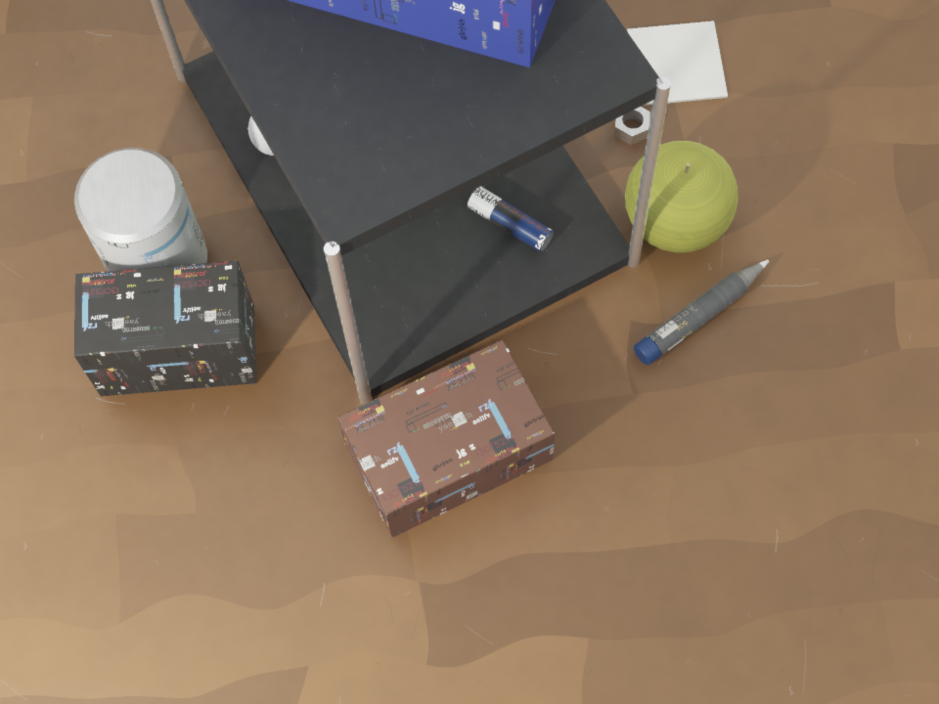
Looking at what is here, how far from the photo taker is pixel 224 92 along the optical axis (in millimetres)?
1233

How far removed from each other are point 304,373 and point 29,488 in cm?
21.0

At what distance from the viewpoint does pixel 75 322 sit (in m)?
1.09

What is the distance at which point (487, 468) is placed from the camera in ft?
3.53

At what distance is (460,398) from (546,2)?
281 mm

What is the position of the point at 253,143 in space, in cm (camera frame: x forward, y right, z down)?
(119.1, -16.1, -15.6)

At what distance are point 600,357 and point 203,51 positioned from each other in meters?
0.40

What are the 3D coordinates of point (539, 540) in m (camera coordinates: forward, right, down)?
(1.108, 0.048, 0.130)

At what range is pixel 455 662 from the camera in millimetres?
1077

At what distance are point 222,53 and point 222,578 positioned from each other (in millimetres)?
362

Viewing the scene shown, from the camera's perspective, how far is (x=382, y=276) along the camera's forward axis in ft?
3.84

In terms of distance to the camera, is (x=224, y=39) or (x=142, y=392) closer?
(x=224, y=39)

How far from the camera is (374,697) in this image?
1.07 meters

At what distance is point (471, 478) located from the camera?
1077 mm

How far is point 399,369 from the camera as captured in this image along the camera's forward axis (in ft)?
3.75

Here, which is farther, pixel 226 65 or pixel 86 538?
pixel 86 538

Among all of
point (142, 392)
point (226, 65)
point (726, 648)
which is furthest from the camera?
point (142, 392)
